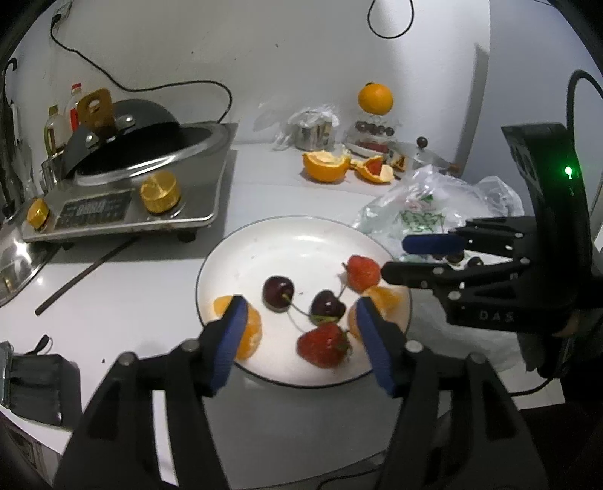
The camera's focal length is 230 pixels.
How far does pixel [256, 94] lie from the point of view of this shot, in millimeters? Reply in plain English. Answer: The z-distance from the camera to pixel [256, 94] is 530 mm.
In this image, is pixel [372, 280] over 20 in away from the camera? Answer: no
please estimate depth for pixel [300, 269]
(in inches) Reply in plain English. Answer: The distance between the lens and pixel [300, 269] is 9.2 in.
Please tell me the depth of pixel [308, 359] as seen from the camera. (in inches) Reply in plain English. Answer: Looking through the camera, pixel [308, 359] is about 5.9 in away.
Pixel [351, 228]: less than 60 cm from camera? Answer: yes
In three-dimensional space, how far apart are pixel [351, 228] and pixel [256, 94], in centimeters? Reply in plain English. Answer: A string stretched from pixel [351, 228] to pixel [256, 94] would measure 51.2 cm.
